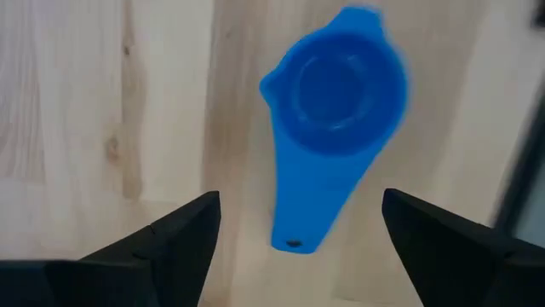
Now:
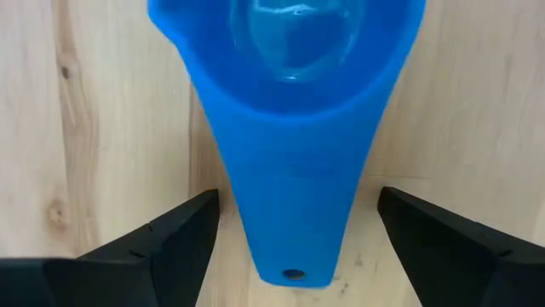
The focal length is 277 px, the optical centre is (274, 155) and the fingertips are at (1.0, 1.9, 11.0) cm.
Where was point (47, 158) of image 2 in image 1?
[109, 109]
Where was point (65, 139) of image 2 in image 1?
[123, 97]
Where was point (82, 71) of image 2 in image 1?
[137, 52]
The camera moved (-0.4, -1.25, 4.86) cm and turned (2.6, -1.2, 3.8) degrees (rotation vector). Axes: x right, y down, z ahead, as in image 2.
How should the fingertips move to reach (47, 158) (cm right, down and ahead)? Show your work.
In image 1: (109, 109)
Lens distortion: small
With the camera's turn undone = (109, 109) rotated by (-2.6, 1.2, -3.8) degrees = (115, 133)
Parallax in x = 115 − 47 = 68 px
Pixels from centre = 115 − 274 = -159 px
Depth = (focal length × move right − pixels from centre × move ahead) / parallax = (277 × (-0.4) − (-159) × 4.86) / 68 = (-110.8 − (-772.74)) / 68 = 661.94 / 68 = 9.7 cm
Right of the camera = (x − centre x) × depth / focal length = (47 − 274) × 9.7 / 277 = -7.9 cm
Down from the camera = (y − centre y) × depth / focal length = (158 − 155) × 9.7 / 277 = 0.1 cm
Offset = (right, down, depth) − fingertips = (-7.9, 0.1, 9.7) − (1.0, 1.9, 11.0) = (-8.9, -1.8, -1.3) cm
If I closed now, would that point be between the fingertips? no
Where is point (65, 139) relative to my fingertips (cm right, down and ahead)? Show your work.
In image 1: (123, 97)
Lens distortion: small
With the camera's turn undone = (123, 97) rotated by (-2.6, 1.2, -3.8) degrees = (129, 120)
Parallax in x = 129 − 65 = 64 px
Pixels from centre = 129 − 274 = -145 px
Depth = (focal length × move right − pixels from centre × move ahead) / parallax = (277 × (-0.4) − (-145) × 4.86) / 64 = (-110.8 − (-704.7)) / 64 = 593.9 / 64 = 9.3 cm
Right of the camera = (x − centre x) × depth / focal length = (65 − 274) × 9.3 / 277 = -7.0 cm
Down from the camera = (y − centre y) × depth / focal length = (139 − 155) × 9.3 / 277 = -0.5 cm
Offset = (right, down, depth) − fingertips = (-7.0, -0.5, 9.3) − (1.0, 1.9, 11.0) = (-8.0, -2.4, -1.7) cm
If I closed now, would that point be between the fingertips? no
